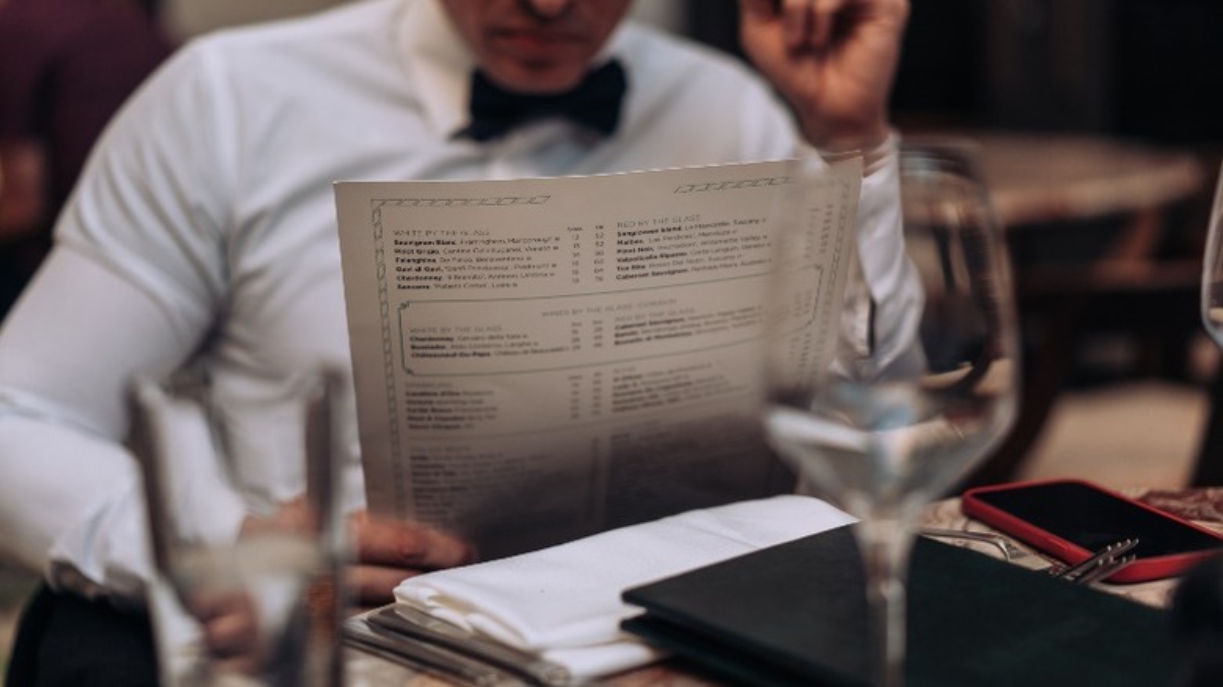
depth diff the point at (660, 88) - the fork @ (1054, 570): 0.65 meters.
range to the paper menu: 1.20 meters.
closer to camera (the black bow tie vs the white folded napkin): The white folded napkin.
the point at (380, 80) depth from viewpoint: 1.66 meters.
